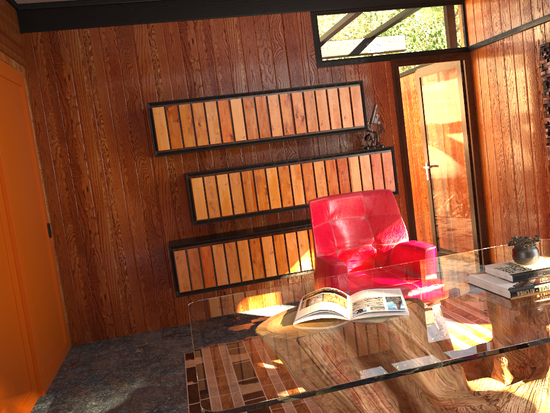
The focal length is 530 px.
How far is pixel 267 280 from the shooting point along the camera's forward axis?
13.4ft

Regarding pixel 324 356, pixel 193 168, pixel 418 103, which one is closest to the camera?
pixel 324 356

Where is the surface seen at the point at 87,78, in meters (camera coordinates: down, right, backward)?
(-0.96, -1.42, -4.00)

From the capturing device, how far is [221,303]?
2385 mm

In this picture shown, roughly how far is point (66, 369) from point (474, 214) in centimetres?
359

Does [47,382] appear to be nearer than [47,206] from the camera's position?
Yes

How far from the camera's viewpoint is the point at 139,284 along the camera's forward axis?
419cm

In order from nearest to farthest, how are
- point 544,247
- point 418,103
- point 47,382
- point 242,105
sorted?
point 544,247 < point 47,382 < point 242,105 < point 418,103

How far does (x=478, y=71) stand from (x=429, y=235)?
2.01 m

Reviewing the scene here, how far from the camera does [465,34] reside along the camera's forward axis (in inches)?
181

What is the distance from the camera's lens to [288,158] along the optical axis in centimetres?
434

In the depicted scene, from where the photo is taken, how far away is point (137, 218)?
4152mm

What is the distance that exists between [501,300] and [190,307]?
1.29m

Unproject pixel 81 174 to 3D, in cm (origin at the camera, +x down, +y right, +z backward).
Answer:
(-24, -147, -405)

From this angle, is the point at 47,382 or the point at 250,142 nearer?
the point at 47,382

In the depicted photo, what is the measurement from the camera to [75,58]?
13.0ft

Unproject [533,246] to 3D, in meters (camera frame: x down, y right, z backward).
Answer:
(0.16, 1.02, -2.06)

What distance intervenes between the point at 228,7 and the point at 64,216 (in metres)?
2.06

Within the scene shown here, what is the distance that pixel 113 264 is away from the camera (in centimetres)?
414

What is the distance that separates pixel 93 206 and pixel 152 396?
1.66 meters

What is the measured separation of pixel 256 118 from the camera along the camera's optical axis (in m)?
3.98

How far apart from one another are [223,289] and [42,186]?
1.58 metres

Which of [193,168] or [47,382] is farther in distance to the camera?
[193,168]
